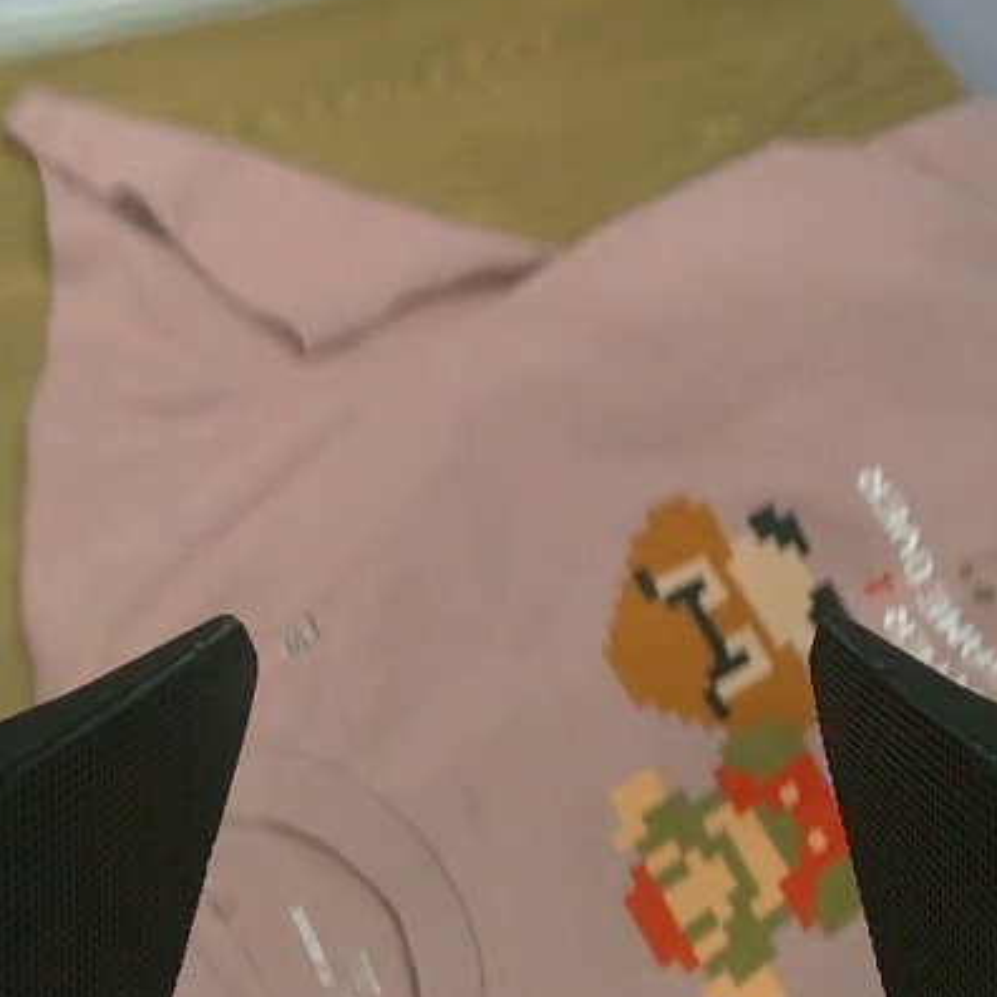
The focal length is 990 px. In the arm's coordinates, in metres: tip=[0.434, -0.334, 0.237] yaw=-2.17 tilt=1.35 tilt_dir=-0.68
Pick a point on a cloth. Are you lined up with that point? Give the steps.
Cloth: at (524, 504)
Where the gripper would land if lowered straight down: (344, 837)
Gap right in the picture ≈ 0.059 m
Gap up in the picture ≈ 0.130 m
Picture right, in the arm's axes = (cos(yaw), sin(yaw)) = (cos(-2.17), sin(-2.17)) = (-0.564, -0.826)
Picture up, in the arm's axes = (-sin(yaw), cos(yaw)) = (0.826, -0.564)
Move = gap right × picture right + gap up × picture up = 0.059 × (-0.564, -0.826) + 0.130 × (0.826, -0.564) = (0.074, -0.122) m
Goal = tip + move = (0.434, -0.334) + (0.074, -0.122) = (0.508, -0.456) m
Distance to move = √(0.074² + (-0.122)²) = 0.143 m
Lined up (within 0.02 m)? 0.143 ≥ 0.02, so no
